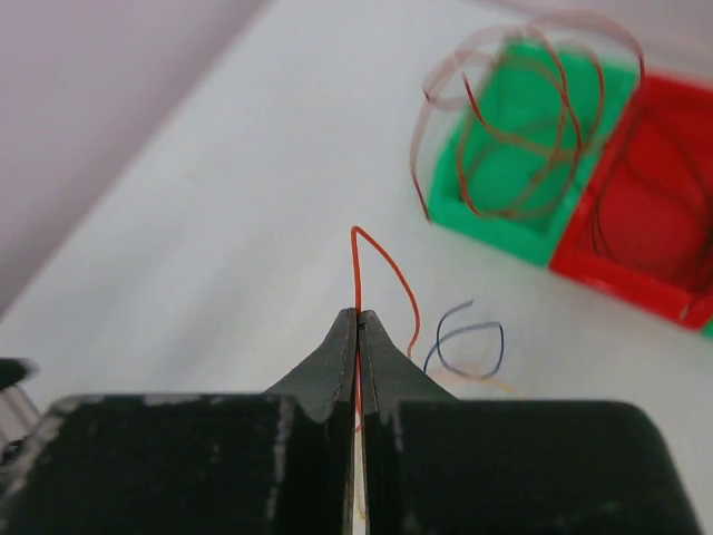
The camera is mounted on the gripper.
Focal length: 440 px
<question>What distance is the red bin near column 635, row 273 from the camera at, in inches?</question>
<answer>around 13.5 in</answer>
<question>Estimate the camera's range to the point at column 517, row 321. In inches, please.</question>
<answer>around 15.6 in</answer>
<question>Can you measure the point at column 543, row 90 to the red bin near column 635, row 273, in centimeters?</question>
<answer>around 19.8 cm</answer>
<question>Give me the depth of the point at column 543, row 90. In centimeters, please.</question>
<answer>around 42.1 cm</answer>
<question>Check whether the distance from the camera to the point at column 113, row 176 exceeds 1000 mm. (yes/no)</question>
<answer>no</answer>
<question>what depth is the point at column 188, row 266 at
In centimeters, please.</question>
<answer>around 50.4 cm</answer>
